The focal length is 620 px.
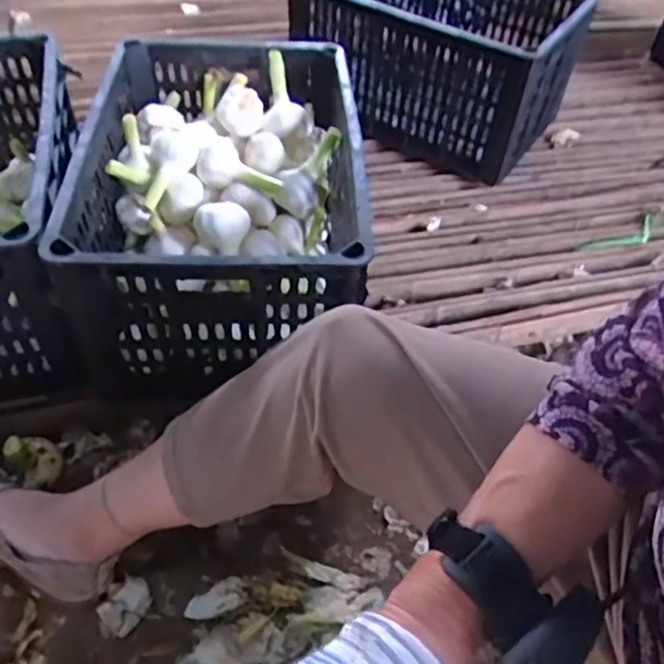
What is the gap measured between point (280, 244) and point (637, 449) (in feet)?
1.65

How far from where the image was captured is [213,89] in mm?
852

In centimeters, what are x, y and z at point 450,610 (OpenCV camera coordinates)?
(6.1, 14.4, 31.9)

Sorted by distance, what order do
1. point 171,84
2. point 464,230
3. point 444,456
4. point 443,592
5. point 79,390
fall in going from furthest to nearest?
1. point 464,230
2. point 171,84
3. point 79,390
4. point 444,456
5. point 443,592

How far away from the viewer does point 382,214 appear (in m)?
0.99

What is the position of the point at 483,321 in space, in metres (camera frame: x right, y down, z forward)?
(0.203, -0.014, 0.825)

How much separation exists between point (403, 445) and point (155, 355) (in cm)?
31.6

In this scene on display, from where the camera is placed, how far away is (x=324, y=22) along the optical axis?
1037 mm

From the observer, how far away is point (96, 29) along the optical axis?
5.034 feet

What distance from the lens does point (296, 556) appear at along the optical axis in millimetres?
679

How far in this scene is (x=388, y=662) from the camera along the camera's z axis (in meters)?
0.30

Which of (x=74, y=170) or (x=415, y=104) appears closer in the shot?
(x=74, y=170)

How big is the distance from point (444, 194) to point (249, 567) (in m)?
0.66

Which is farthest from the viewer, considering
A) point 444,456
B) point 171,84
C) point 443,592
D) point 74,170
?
point 171,84

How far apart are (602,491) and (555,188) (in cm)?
83.8

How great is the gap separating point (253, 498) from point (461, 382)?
0.22 metres

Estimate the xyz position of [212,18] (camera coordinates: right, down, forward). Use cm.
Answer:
(-28.2, -74.3, 145.9)

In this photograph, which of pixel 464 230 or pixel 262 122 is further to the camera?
pixel 464 230

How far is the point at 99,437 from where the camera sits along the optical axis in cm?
75.9

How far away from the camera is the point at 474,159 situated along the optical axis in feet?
3.53

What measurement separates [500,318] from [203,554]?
1.563 feet

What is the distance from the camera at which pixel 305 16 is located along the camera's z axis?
41.76 inches

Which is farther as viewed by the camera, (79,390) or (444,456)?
(79,390)
